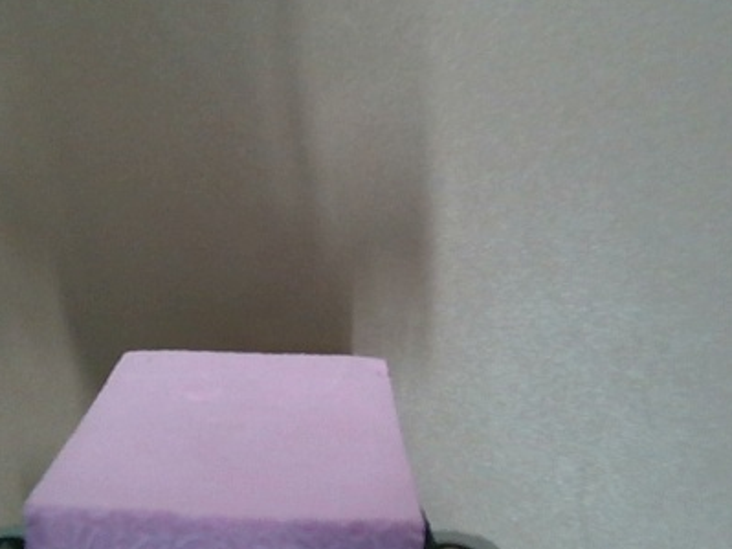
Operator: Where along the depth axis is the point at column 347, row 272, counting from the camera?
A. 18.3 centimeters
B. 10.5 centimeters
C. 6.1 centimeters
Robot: A.
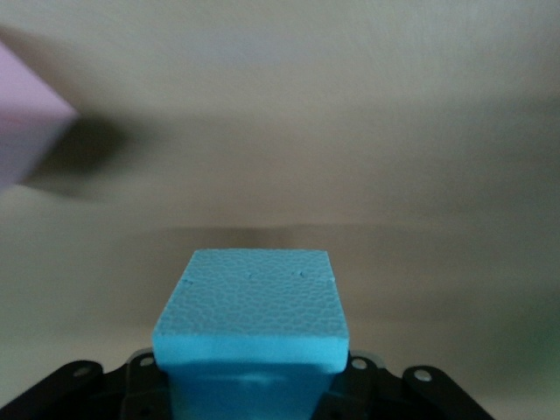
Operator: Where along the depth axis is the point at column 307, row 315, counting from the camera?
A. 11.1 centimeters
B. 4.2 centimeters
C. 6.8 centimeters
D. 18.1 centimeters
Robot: A.
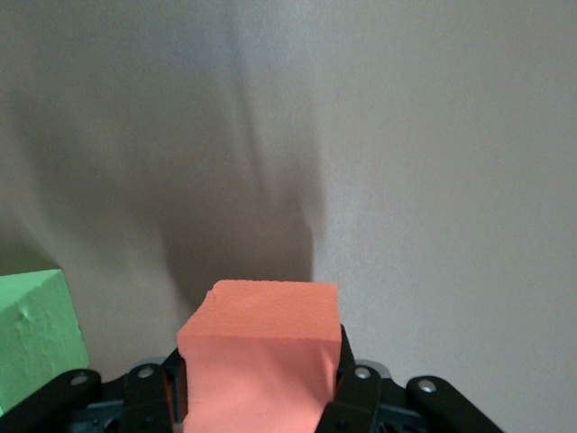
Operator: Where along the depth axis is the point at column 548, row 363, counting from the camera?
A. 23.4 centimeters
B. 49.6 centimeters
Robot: A.
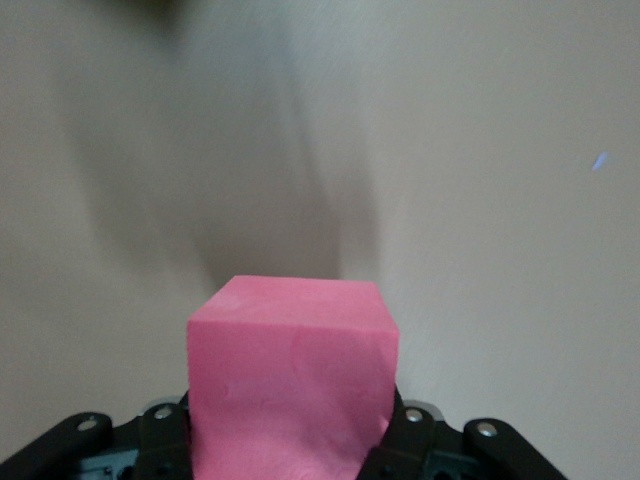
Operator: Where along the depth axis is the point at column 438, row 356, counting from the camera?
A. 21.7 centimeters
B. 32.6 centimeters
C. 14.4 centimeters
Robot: A.
